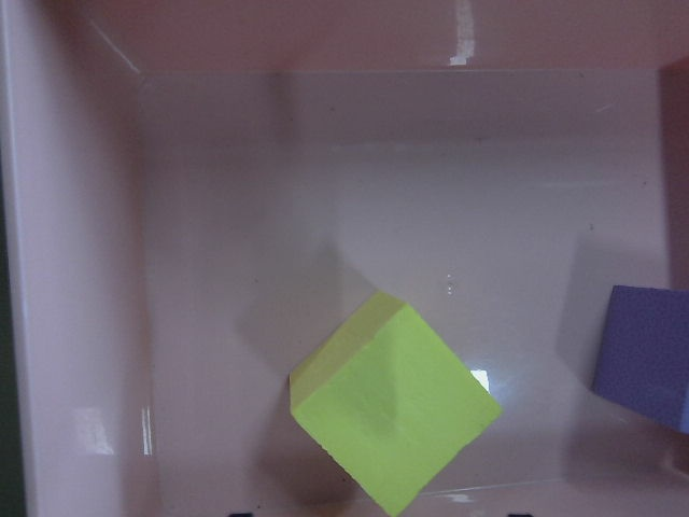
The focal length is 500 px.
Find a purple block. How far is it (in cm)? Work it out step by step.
Pixel: (642, 372)
Endpoints: (641, 288), (641, 413)
Span in the image = 413 - 288 = 125 px
Physical span ≈ 6.1 cm
Distance = focal length × physical span / span in the image = 500 × 6.1 / 125 = 24.4 cm
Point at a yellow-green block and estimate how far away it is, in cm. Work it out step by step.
Pixel: (383, 395)
Endpoints: (331, 455), (446, 344)
Span in the image = √((446 - 331)² + (455 - 344)²) = 160 px
Physical span ≈ 6.2 cm
Distance = focal length × physical span / span in the image = 500 × 6.2 / 160 = 19.4 cm
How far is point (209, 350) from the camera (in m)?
0.249
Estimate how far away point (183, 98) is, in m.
0.244
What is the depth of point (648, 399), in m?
0.233
